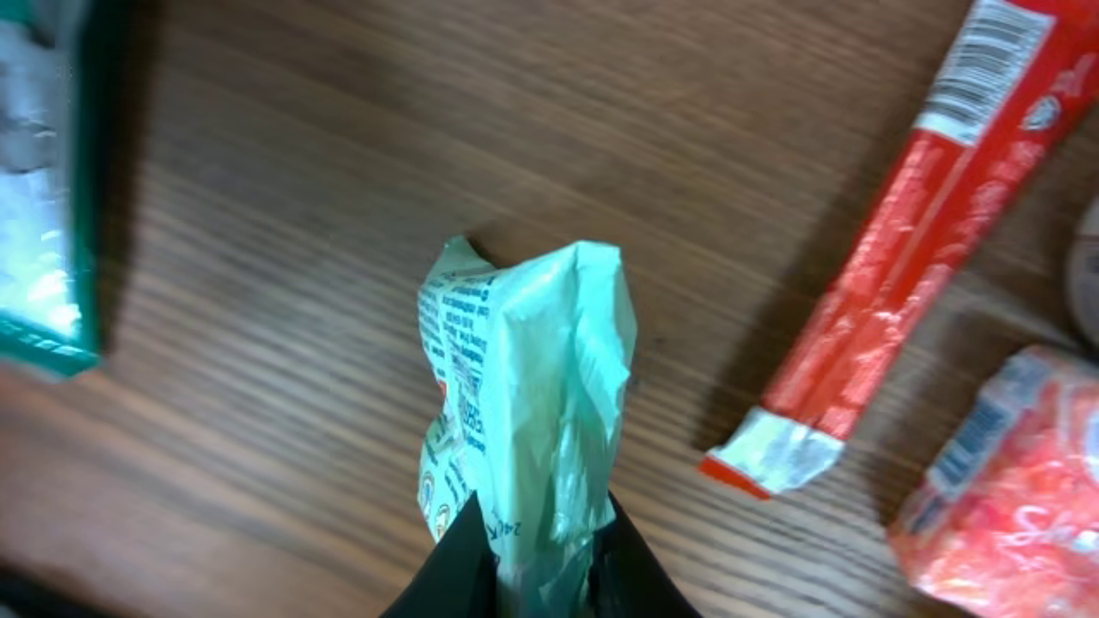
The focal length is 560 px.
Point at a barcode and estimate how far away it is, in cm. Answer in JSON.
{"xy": [1001, 36], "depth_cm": 12.9}
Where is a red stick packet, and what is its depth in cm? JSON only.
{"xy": [1017, 83], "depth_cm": 12.8}
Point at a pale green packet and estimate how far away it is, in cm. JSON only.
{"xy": [521, 447], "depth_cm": 7.2}
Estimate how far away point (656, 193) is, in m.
0.16
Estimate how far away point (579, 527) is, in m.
0.07
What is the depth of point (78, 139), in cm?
17.4
